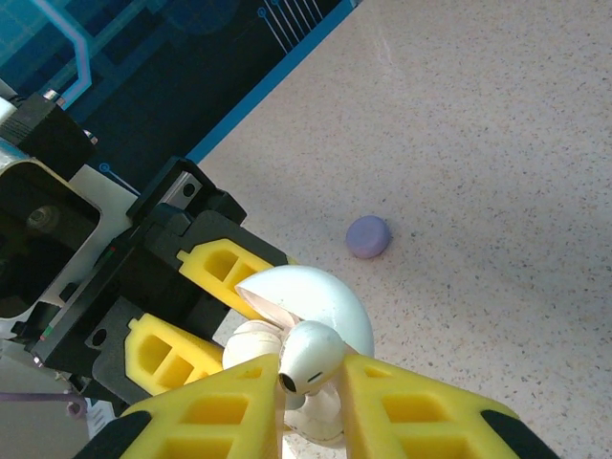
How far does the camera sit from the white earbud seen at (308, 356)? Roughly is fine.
The camera is 0.08 m from the white earbud seen at (308, 356).

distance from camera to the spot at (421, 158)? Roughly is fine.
It's roughly 0.45 m from the lens.

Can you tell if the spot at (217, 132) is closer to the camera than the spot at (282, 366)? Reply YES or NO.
NO

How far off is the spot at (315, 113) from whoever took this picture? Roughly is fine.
About 0.62 m from the camera.

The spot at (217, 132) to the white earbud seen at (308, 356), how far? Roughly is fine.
Approximately 0.76 m.

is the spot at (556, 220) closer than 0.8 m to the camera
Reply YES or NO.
YES

